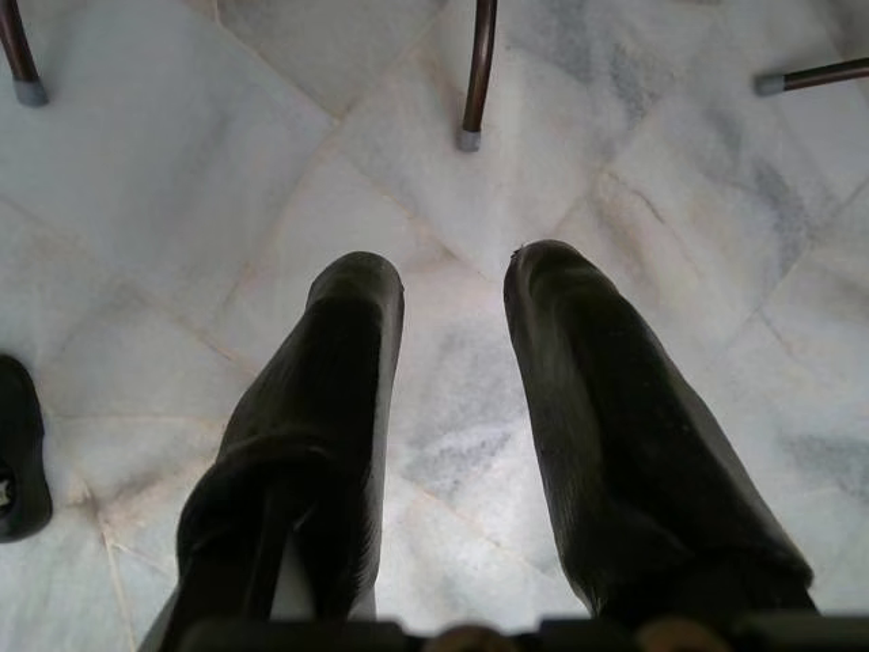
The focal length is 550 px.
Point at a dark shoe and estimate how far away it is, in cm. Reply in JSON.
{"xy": [25, 499], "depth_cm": 56.6}
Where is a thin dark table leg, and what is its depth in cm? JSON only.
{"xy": [29, 87], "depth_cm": 56.1}
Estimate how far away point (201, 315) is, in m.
0.61
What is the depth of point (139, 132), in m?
0.60
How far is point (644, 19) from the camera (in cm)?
68.5
